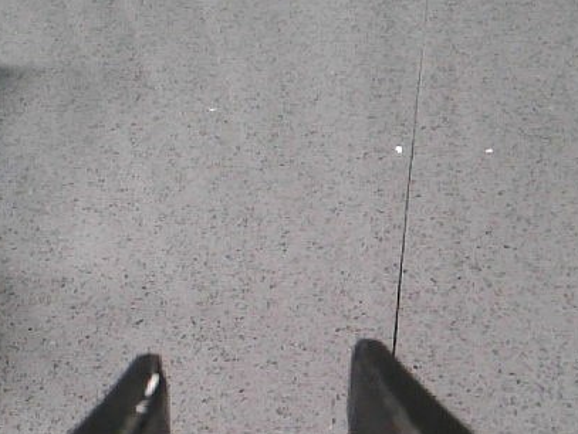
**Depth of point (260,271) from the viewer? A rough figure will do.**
About 17in.

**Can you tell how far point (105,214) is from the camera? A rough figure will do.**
About 19in.

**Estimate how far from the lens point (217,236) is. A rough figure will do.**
About 18in.

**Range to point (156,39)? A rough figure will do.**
About 24in.

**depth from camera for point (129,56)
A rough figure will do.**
About 23in.

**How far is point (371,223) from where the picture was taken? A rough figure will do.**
About 18in.

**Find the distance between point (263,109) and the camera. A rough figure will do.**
About 21in.

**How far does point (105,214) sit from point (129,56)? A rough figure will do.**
About 7in.

